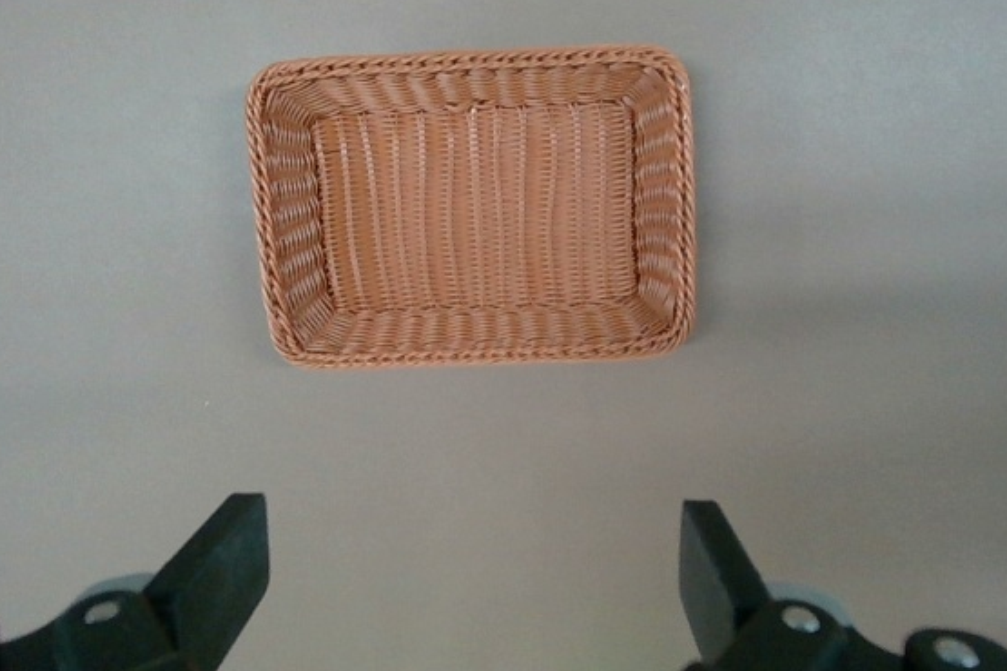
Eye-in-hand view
Judging by the image, how wide do you think the basket is? Tell me briefly.

From the image, the width of the basket is estimated at 24.3 centimeters.

Report the longest visible dimension of the basket. Tell me briefly.

The actual length of the basket is close to 34.3 centimeters.

What's the z-distance of the basket from the camera? Tell me briefly.

The z-distance from the camera to the basket is 61.1 centimeters.

